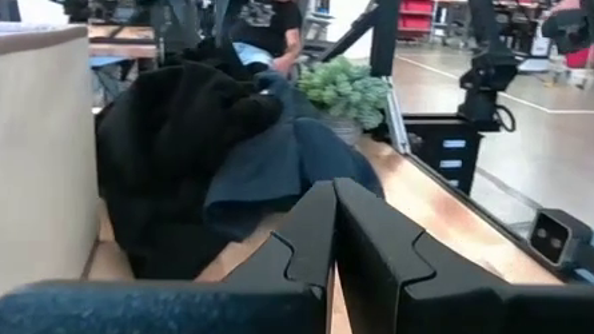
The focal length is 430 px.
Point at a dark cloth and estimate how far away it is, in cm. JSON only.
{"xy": [171, 128], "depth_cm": 46.2}
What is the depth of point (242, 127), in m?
0.477
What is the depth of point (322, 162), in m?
0.502
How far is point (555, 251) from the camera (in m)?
0.418
